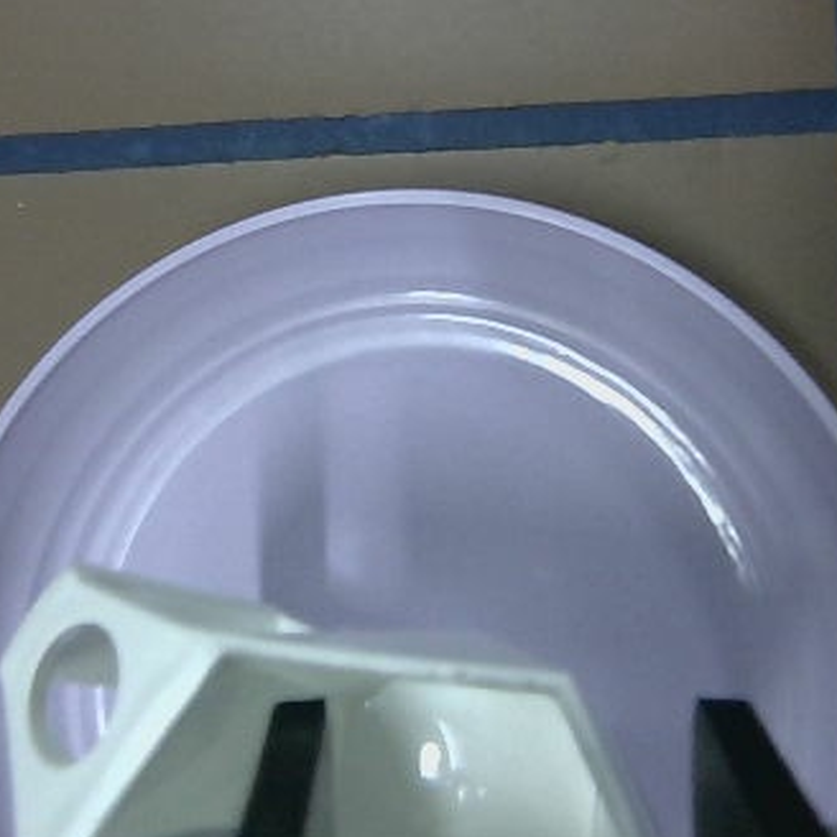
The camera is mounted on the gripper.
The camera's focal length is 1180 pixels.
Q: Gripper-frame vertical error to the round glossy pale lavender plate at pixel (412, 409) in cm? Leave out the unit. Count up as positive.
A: 3.0
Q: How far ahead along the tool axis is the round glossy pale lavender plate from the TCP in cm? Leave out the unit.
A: 9.6
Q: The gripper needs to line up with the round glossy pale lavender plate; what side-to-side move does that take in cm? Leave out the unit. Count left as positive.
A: 1.7
